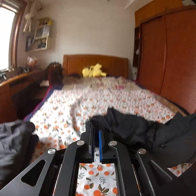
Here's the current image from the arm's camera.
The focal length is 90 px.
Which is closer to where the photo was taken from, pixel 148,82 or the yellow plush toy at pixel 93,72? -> pixel 148,82
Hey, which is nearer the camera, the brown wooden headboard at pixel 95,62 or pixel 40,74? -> pixel 40,74
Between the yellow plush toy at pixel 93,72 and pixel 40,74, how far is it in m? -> 1.13 m
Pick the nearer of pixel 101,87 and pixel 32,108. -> pixel 32,108
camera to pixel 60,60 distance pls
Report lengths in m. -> 1.92 m
